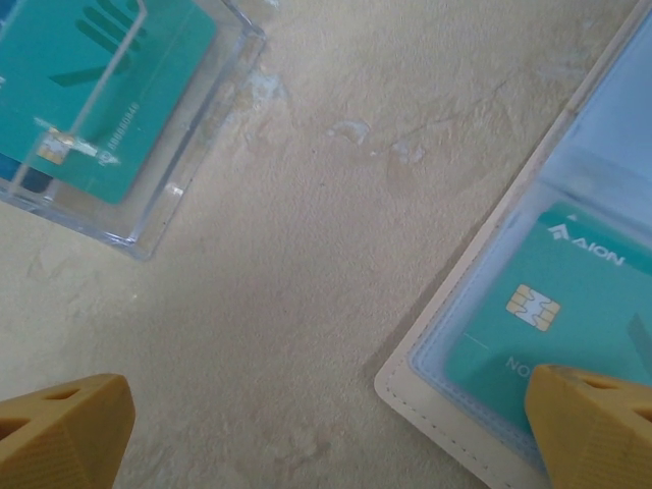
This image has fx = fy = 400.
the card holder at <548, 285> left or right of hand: Right.
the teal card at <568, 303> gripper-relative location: Right 63 mm / up 13 mm / forward 16 mm.
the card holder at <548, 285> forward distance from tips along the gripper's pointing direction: 21 mm.
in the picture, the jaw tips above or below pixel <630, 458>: Above.
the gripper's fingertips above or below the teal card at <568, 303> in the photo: Below.
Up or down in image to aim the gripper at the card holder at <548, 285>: Up.
